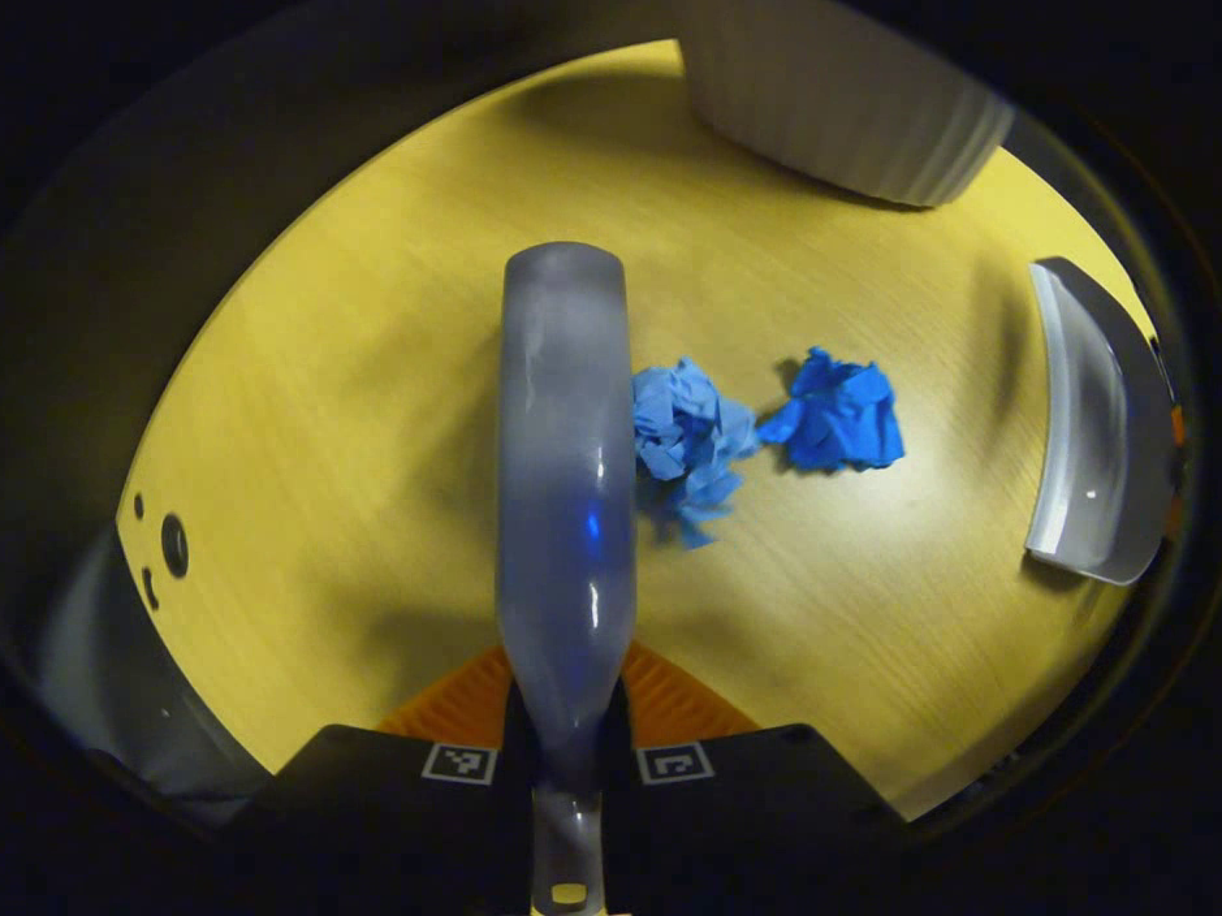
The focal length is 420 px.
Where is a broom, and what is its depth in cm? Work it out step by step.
Position in the image: (565, 474)
Edge pixels: (496, 579), (634, 579)
Apparent size = 634 - 496 = 138 px
True size ~ 3.7 cm
Distance = focal length * true size / apparent size = 420 * 3.7 / 138 = 11.3 cm
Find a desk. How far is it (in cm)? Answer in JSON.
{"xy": [346, 407], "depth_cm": 17.8}
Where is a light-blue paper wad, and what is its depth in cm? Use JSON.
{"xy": [686, 441], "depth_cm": 12.5}
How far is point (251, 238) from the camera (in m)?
0.204
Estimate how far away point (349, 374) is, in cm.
18.0
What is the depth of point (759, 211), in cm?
15.1
